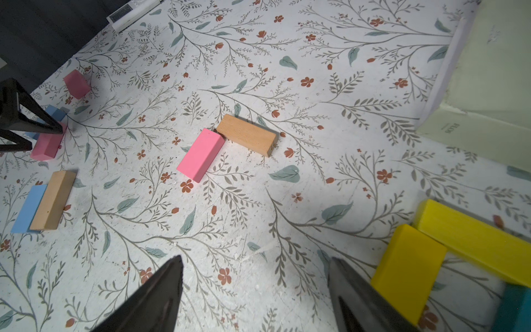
Q1. Is the sign of range_to(the yellow block @ [404, 277]) minus range_to(the blue block @ [37, 192]) negative or positive?
A1. negative

Q2. If the blue block @ [37, 192] were stacked directly on top of the yellow block @ [404, 277], which way would the blue block @ [37, 192] have to shift sideways in the image: left or right?
A2. right

Q3. Turn the image upside down: which of the bright pink block @ [48, 141] or the blue block @ [37, 192] would now appear higher?
A3. the blue block

Q4. If the photo were flipped upside down, which of the blue block @ [37, 192] or the yellow block @ [404, 277] would end up nearer the bottom edge?
A4. the blue block

Q5. Looking through the camera, which side of the bright pink block @ [48, 141] does the yellow block @ [404, 277] sit on, left or right?
A5. right

